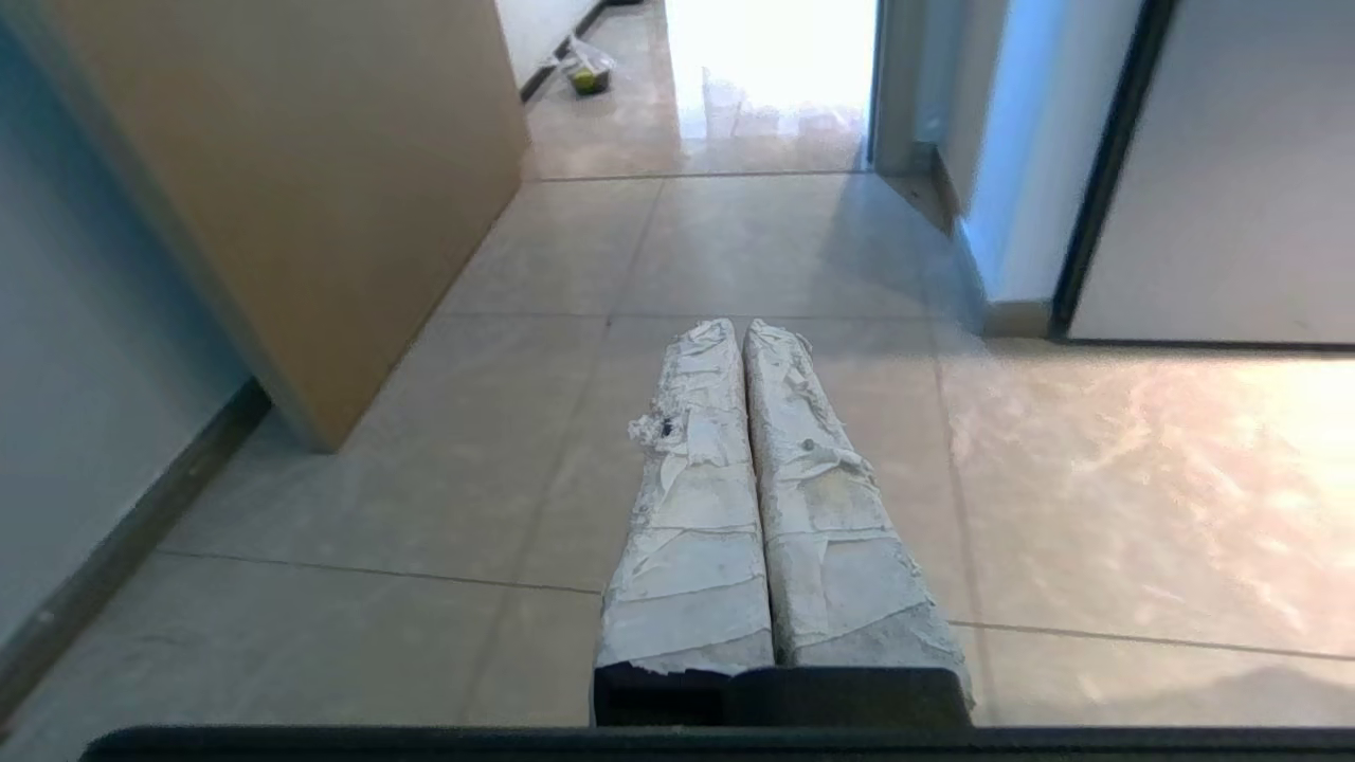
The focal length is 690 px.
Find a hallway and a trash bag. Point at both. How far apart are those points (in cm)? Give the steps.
Hallway: pixel (1117, 485), depth: about 95.0 cm
Trash bag: pixel (585, 65), depth: about 229.6 cm
Difference across the image: about 152.7 cm
Depth difference = 229.6 - 95.0 = 134.6 cm
Total distance = sqrt(difference across the image^2 + depth difference^2) = sqrt(152.7^2 + 134.6^2) = 203.6 cm
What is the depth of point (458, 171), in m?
1.54
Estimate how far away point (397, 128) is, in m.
1.31
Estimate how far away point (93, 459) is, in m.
0.98
